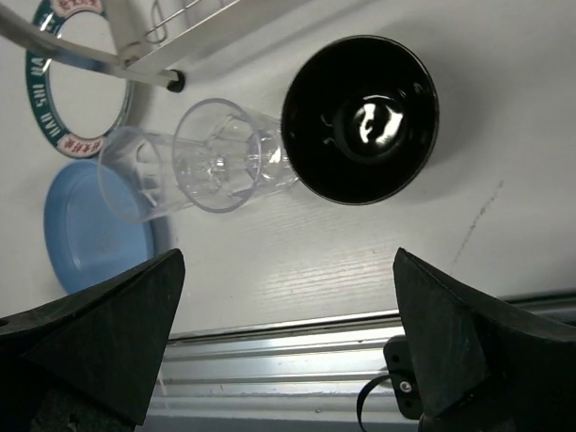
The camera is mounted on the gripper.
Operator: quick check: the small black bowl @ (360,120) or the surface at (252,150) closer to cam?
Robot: The small black bowl @ (360,120).
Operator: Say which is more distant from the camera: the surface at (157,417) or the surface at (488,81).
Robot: The surface at (157,417).
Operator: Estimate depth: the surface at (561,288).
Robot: 25.5 centimeters.
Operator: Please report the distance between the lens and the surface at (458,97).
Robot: 26.9 centimeters.
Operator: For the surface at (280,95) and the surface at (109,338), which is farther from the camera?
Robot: The surface at (280,95).
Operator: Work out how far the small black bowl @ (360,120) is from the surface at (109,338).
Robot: 24.7 centimeters.
